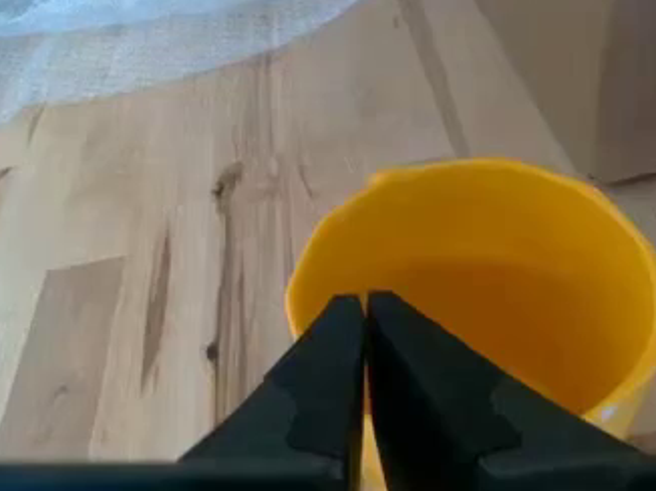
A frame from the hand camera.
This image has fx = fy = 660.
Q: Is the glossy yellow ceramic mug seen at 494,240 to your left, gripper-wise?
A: Nope.
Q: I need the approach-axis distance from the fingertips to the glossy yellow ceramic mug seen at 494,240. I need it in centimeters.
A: 8.1
